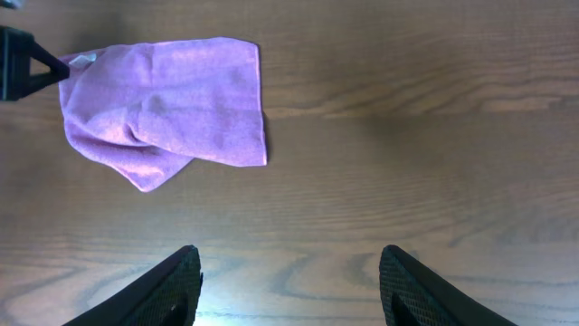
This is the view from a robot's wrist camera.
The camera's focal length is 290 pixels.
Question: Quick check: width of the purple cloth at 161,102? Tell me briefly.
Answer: Around 0.244 m across.

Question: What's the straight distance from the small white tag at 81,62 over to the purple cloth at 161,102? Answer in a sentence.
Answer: It's about 0.144 m.

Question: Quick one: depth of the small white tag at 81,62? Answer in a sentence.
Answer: It's about 0.396 m away.

